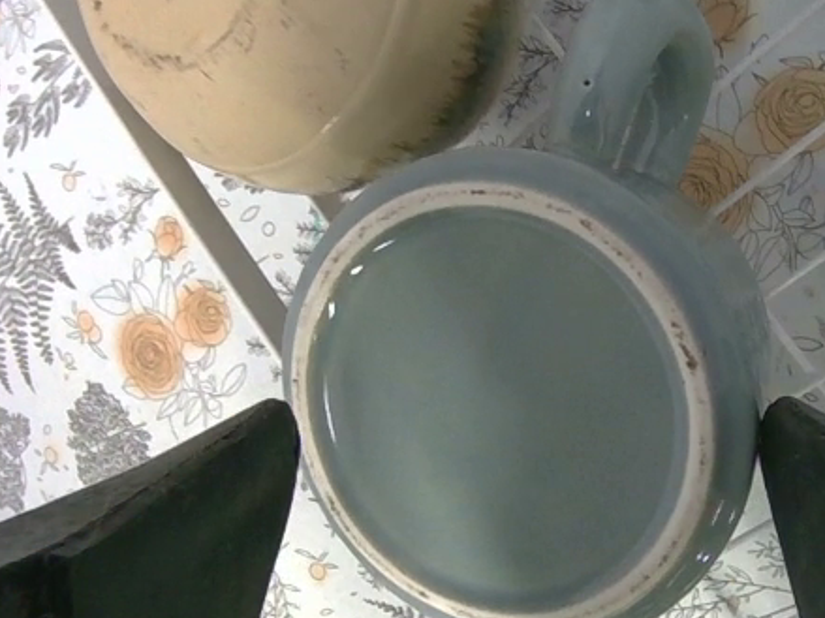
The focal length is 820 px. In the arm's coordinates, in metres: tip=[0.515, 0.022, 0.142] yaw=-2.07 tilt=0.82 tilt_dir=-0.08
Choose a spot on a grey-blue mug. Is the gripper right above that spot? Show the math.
Grey-blue mug: at (527, 322)
Going straight down, the gripper lands at: (527, 417)
Gap right in the image ~ 0.005 m
Gap up in the image ~ 0.019 m
Image right, in the arm's axes = (cos(yaw), sin(yaw)) = (cos(-2.07), sin(-2.07)) = (-0.479, -0.878)
Image up, in the arm's axes = (-sin(yaw), cos(yaw)) = (0.878, -0.479)
Move = gap right * image right + gap up * image up = 0.005 * (-0.479, -0.878) + 0.019 * (0.878, -0.479) = (0.014, -0.013) m
Target = tip + move = (0.515, 0.022) + (0.014, -0.013) = (0.529, 0.009) m
Distance to move = sqrt(0.014**2 + (-0.013)**2) = 0.019 m
Lined up (within 0.02 m)? 0.019 < 0.02, so yes
